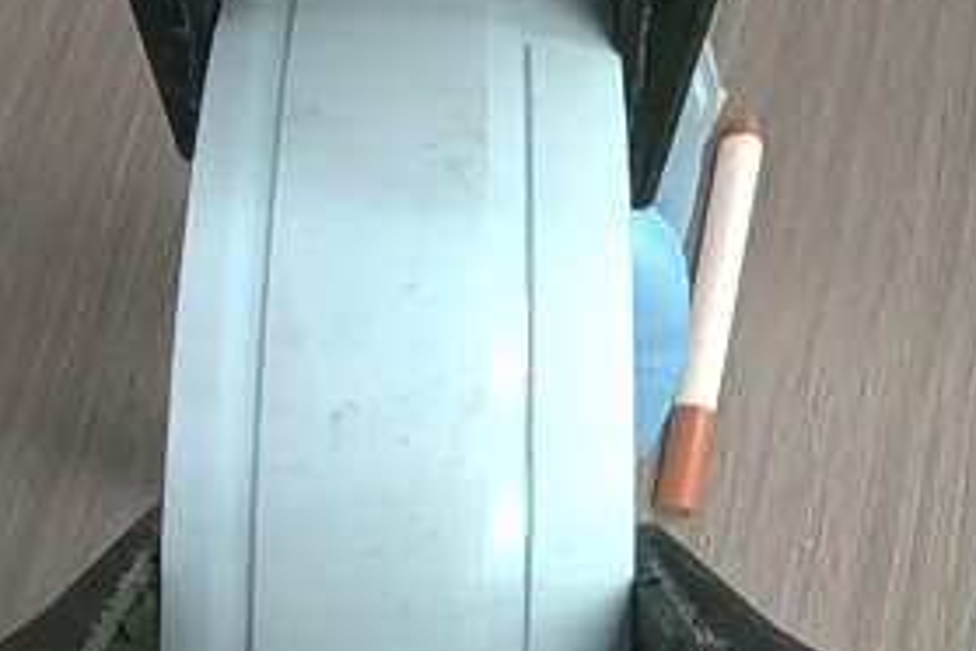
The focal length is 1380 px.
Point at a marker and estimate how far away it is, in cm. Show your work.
Location: (690, 470)
Opposite edges: (675, 511), (746, 122)
Size in the image = √((746 - 675)² + (511 - 122)²) = 395 px
Real size ≈ 12.2 cm
Depth = focal length · real size / size in the image = 1380 · 12.2 / 395 = 42.6 cm
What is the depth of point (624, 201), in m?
0.131
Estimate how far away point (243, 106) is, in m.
0.135
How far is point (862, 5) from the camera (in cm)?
44.7
